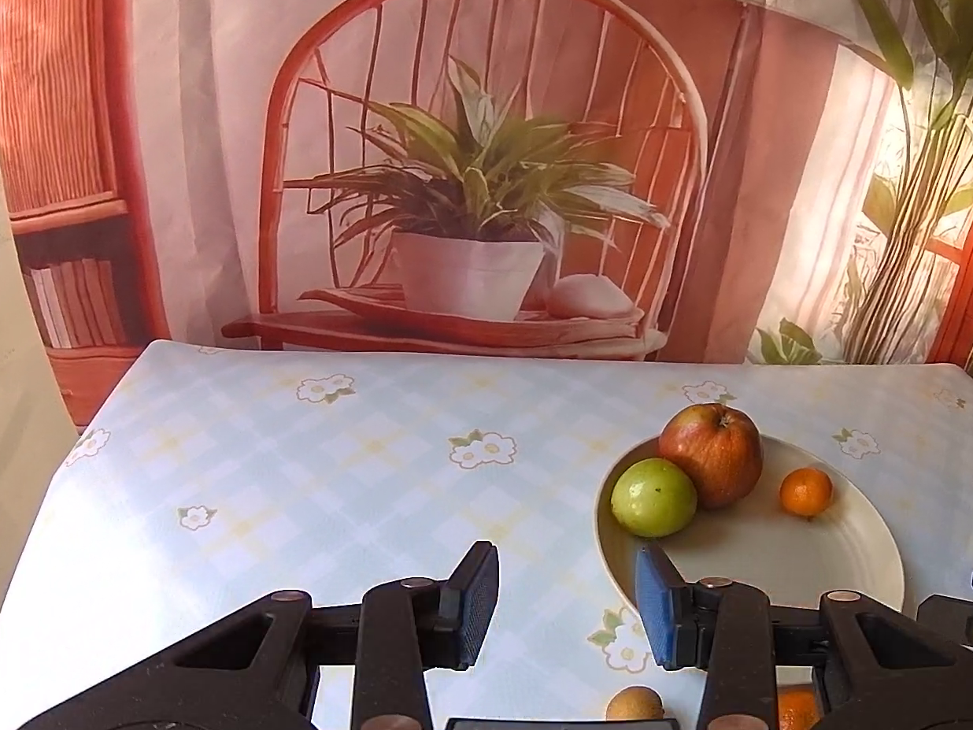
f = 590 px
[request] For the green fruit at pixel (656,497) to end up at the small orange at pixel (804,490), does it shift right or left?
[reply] right
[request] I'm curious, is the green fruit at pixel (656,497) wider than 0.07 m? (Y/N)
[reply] N
